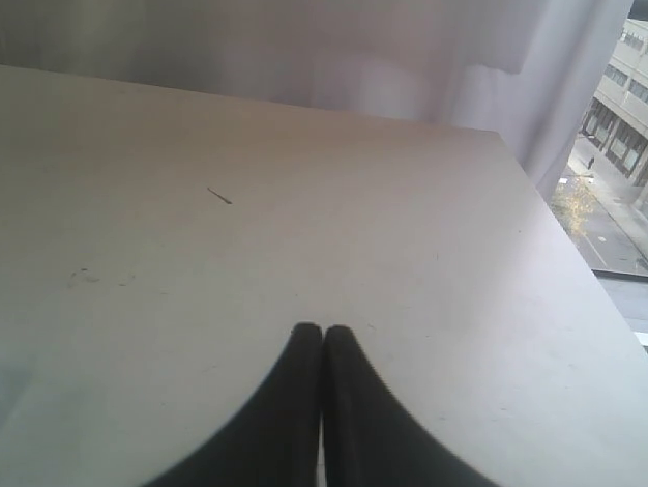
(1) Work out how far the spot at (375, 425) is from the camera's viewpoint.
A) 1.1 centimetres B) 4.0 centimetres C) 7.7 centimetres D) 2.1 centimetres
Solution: C
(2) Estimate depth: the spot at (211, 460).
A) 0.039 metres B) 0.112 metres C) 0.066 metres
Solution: C
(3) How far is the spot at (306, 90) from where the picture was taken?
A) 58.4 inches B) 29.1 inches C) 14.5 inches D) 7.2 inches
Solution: B
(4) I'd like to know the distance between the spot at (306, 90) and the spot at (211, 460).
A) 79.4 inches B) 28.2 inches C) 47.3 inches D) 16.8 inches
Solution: B
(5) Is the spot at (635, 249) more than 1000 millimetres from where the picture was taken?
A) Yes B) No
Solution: A
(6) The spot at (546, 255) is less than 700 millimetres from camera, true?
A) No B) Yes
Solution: B
